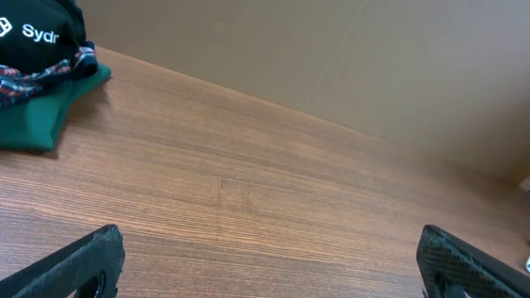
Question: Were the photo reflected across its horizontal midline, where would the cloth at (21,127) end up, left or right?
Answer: Left.

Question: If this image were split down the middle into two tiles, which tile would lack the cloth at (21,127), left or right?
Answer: Right.

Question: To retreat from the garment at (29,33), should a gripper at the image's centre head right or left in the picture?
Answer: Right.

